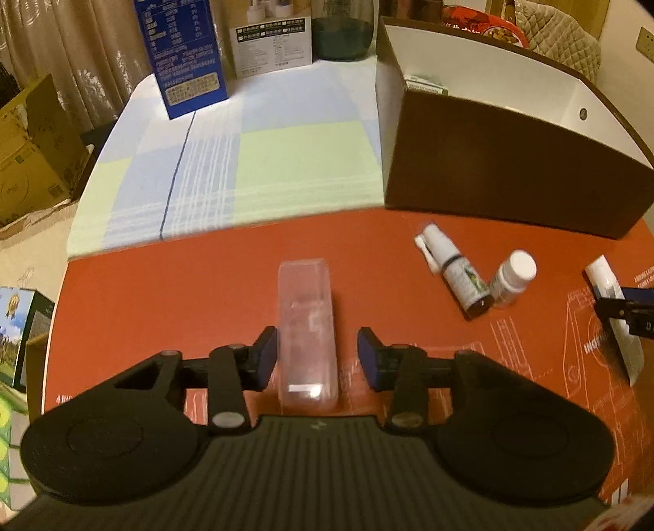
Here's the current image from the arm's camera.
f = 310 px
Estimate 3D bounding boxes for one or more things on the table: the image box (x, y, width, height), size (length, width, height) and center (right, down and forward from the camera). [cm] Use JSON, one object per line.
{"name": "small white bottle", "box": [489, 250, 48, 57], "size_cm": [2.6, 2.5, 4.7], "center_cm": [14.2, 1.4, 20.7]}

